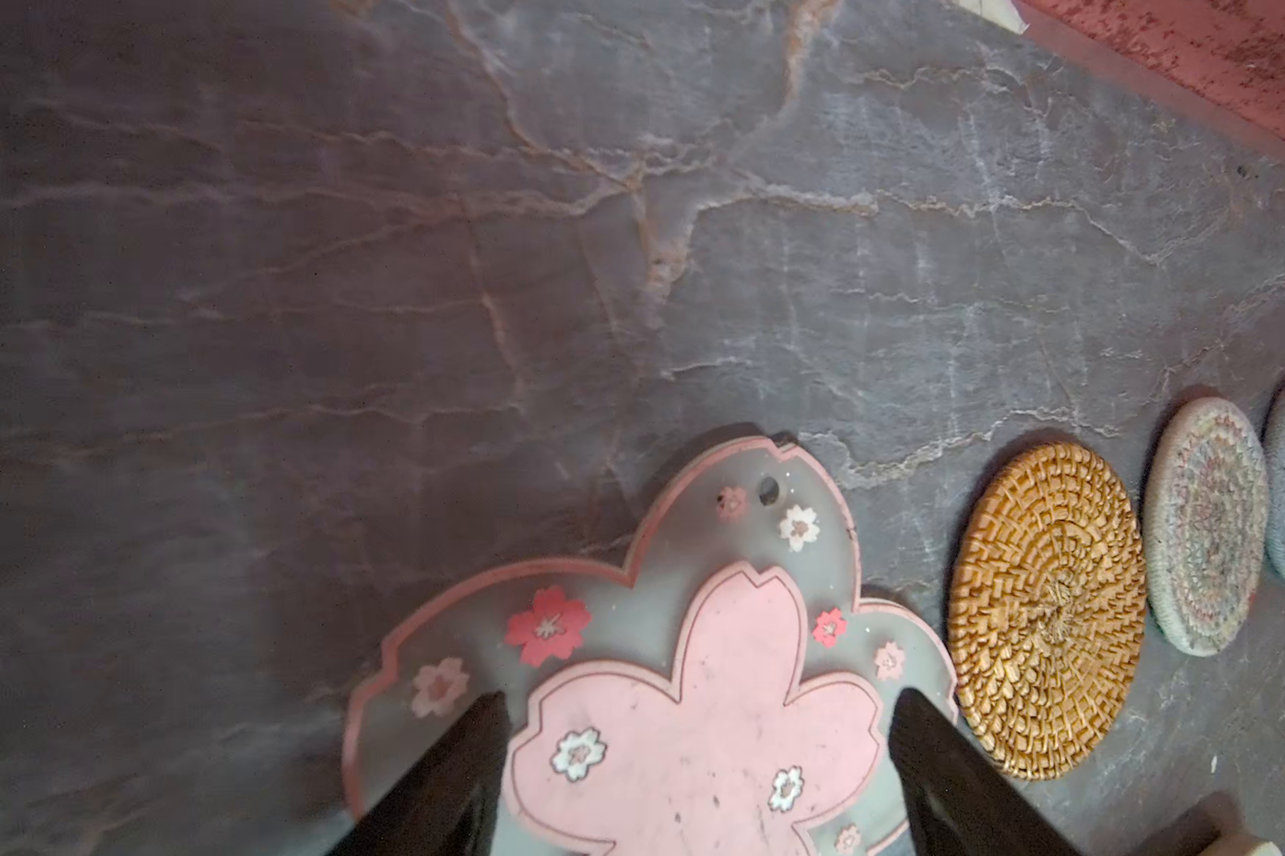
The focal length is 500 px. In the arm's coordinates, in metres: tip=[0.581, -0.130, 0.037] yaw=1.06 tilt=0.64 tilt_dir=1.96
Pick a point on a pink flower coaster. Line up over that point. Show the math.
Pink flower coaster: at (710, 769)
Spot straight below the gripper: (657, 677)
Offset right in the picture ≈ 0.014 m
Offset up in the picture ≈ -0.023 m
Picture right, in the arm's axes = (cos(yaw), sin(yaw)) = (cos(1.06), sin(1.06)) = (0.489, 0.872)
Picture up, in the arm's axes = (-sin(yaw), cos(yaw)) = (-0.872, 0.489)
Move = offset right * picture right + offset up * picture up = 0.014 * (0.489, 0.872) + (-0.023) * (-0.872, 0.489) = (0.027, 0.001) m
New position = tip + move = (0.581, -0.130) + (0.027, 0.001) = (0.608, -0.129) m
Distance to move = sqrt(0.027^2 + 0.001^2) = 0.027 m
Lined up to begin with (within 0.02 m)? 0.027 >= 0.02, so no
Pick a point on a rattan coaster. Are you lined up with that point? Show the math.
Rattan coaster: at (1048, 611)
Spot straight below the gripper: (657, 677)
Offset right in the picture ≈ 0.143 m
Offset up in the picture ≈ -0.005 m (measured in the arm's xy plane; from this camera angle, the point appears above the landing spot)
Picture right, in the arm's axes = (cos(yaw), sin(yaw)) = (cos(1.06), sin(1.06)) = (0.489, 0.872)
Picture up, in the arm's axes = (-sin(yaw), cos(yaw)) = (-0.872, 0.489)
Move = offset right * picture right + offset up * picture up = 0.143 * (0.489, 0.872) + (-0.005) * (-0.872, 0.489) = (0.074, 0.122) m
New position = tip + move = (0.581, -0.130) + (0.074, 0.122) = (0.655, -0.008) m
Distance to move = sqrt(0.074^2 + 0.122^2) = 0.143 m
Lined up (within 0.02 m)? 0.143 >= 0.02, so no
